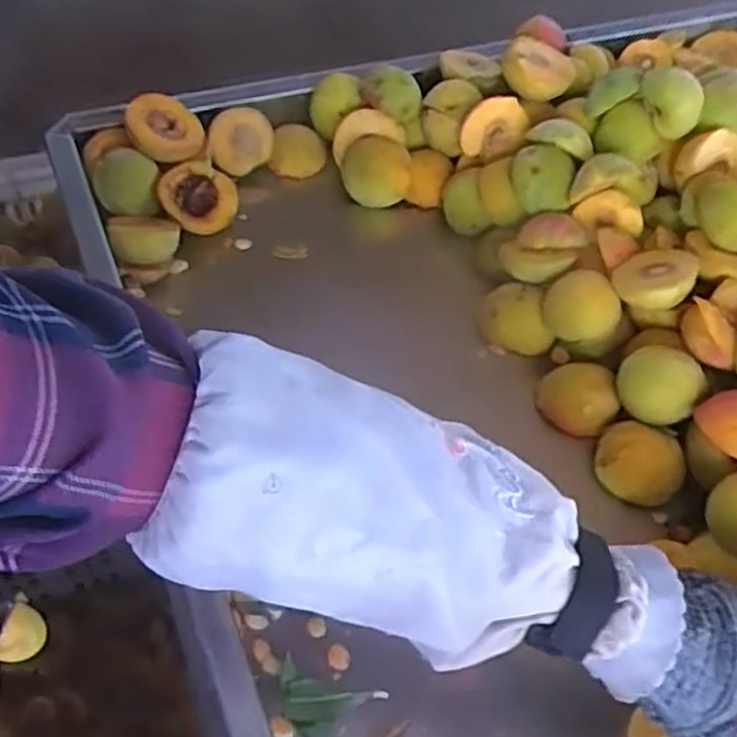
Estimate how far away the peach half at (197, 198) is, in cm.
64.1
